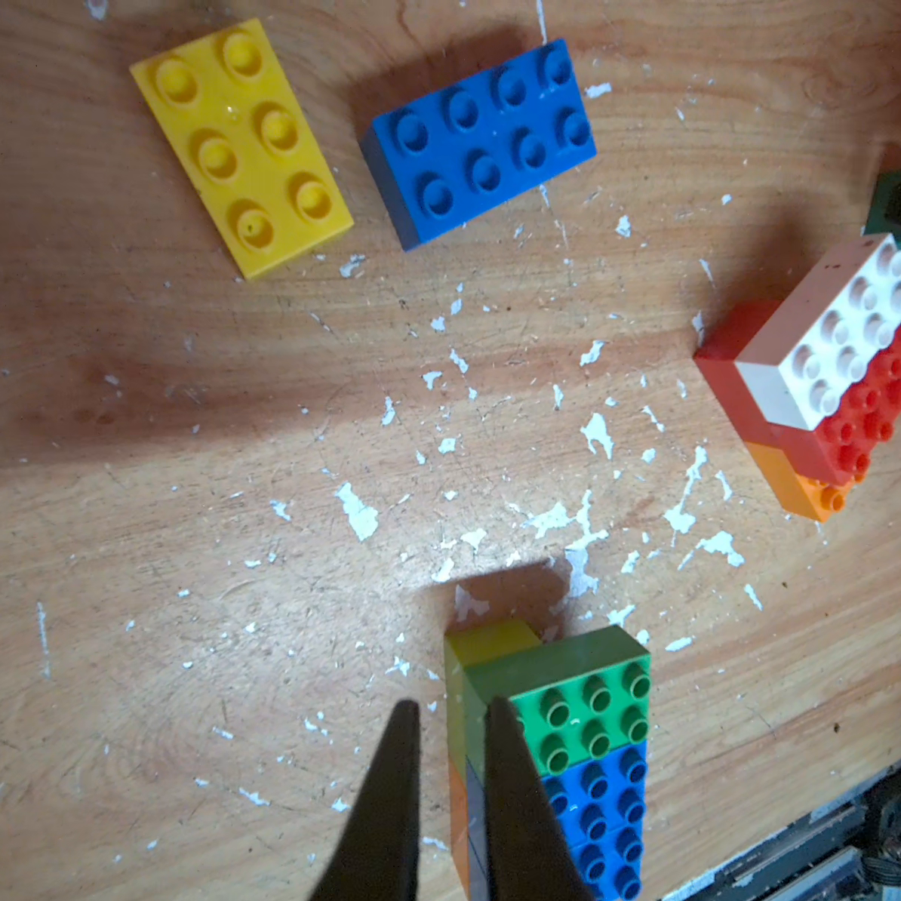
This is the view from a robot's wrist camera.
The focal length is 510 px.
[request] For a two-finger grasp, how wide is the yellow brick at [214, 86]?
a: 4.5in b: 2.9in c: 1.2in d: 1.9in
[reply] c
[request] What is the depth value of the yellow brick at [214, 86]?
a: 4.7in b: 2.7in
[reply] a
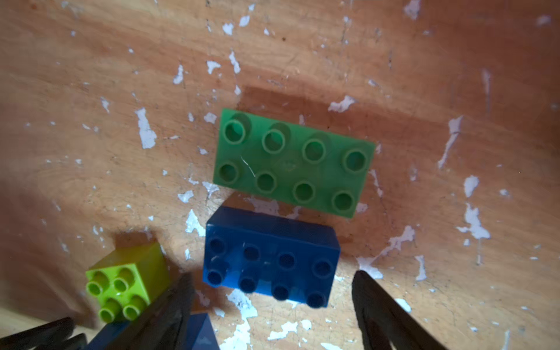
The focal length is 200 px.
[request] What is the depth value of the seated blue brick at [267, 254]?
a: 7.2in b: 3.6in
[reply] b
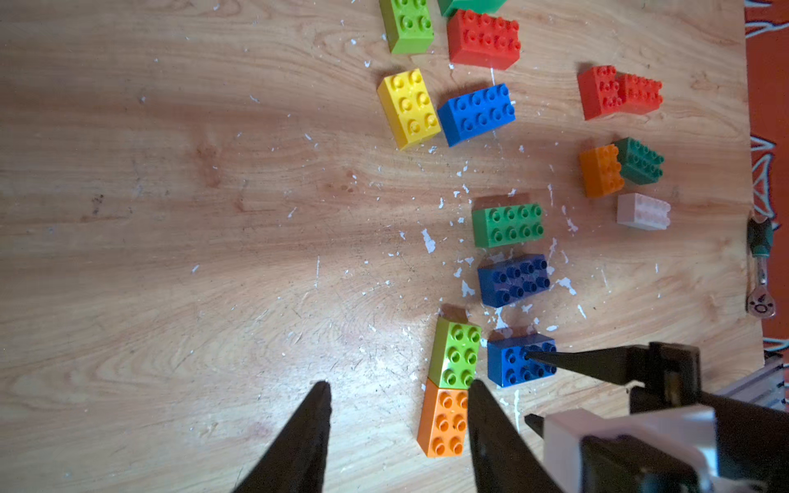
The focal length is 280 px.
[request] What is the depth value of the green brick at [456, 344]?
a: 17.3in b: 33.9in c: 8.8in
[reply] c
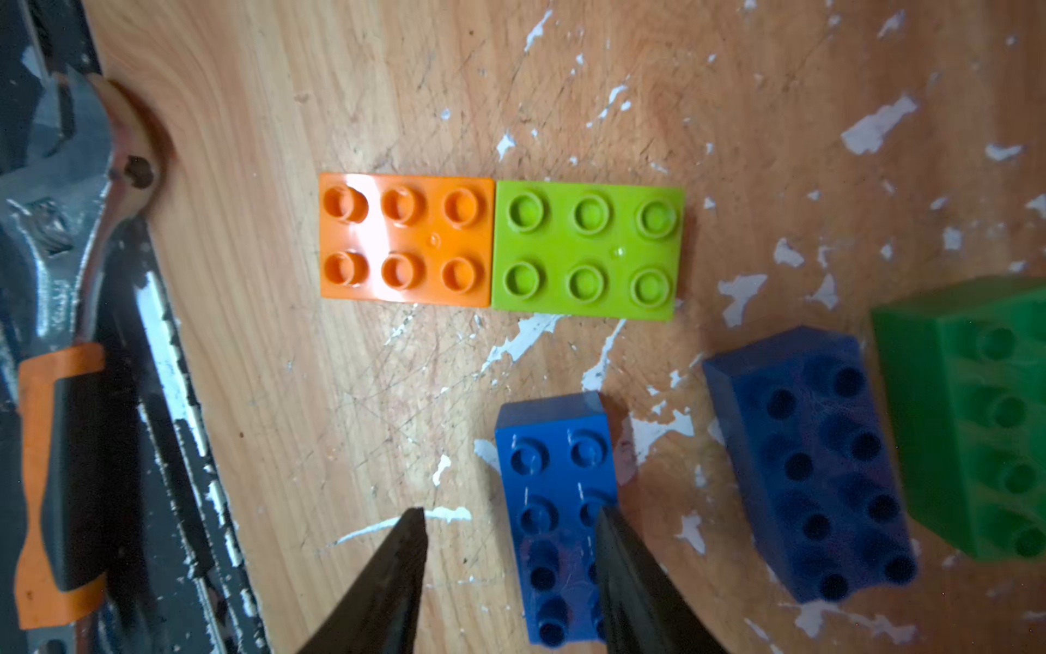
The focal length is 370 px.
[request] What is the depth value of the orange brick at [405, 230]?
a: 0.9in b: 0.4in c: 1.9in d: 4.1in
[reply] d
